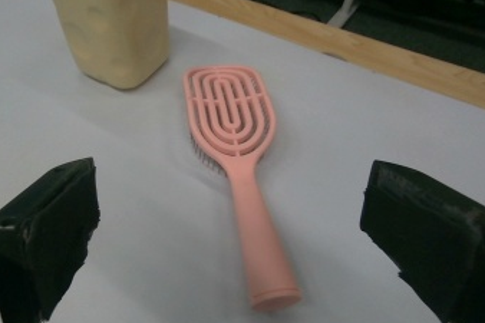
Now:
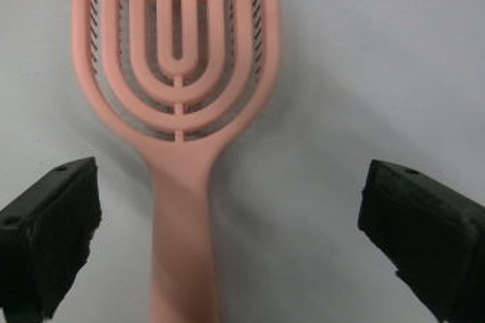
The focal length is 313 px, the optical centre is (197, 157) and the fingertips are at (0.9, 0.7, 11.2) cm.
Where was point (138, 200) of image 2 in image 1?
[216, 199]
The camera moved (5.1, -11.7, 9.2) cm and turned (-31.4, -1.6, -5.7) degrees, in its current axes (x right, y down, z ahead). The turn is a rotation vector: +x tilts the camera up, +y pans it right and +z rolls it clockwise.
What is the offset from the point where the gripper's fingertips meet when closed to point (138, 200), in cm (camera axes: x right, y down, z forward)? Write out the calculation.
In image 1: (216, 199)
Lens distortion: small
With the camera's turn undone = (216, 199) rotated by (31.4, 1.6, 5.7) degrees = (232, 22)
Disparity in y = 22 - 200 = -178 px
Pixels from centre = 22 - 157 = -135 px
Depth = (focal length * move down - pixels from centre * move ahead) / disparity = (313 * (-11.7) - (-135) * 9.2) / (-178) = (-3662.1 - (-1242)) / (-178) = -2420.1 / (-178) = 13.6 cm
Right of the camera = (x - centre x) * depth / focal length = (138 - 197) * 13.6 / 313 = -2.6 cm
Down from the camera = (y - centre y) * depth / focal length = (200 - 157) * 13.6 / 313 = 1.9 cm
From the fingertips = (right, down, depth) - fingertips = (-2.6, 1.9, 13.6) - (0.9, 0.7, 11.2) = (-3.5, 1.2, 2.4) cm
Would closing now pinch that exact spot? no
